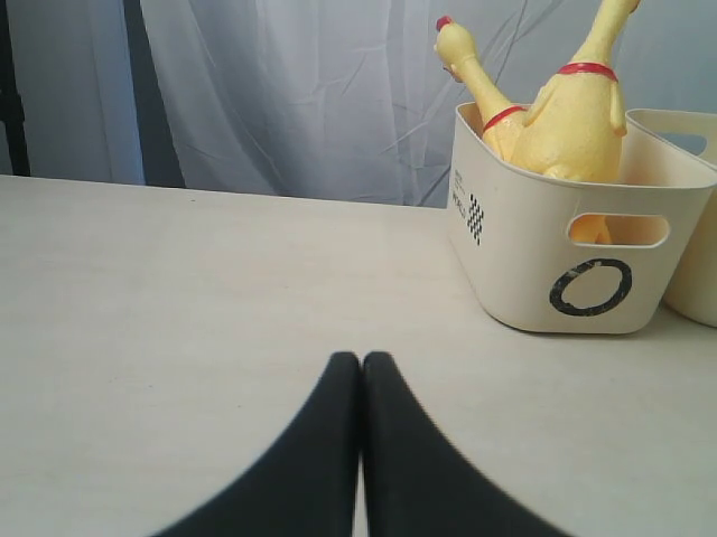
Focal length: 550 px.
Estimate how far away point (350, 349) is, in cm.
45.0
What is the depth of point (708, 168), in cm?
46.1
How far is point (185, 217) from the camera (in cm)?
64.3
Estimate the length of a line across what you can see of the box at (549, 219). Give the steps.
Physical size ~ 24.4 cm
Edges: (447, 215), (695, 225)
Apparent size = sqrt((695 - 447)**2 + (225 - 215)**2) = 248 px
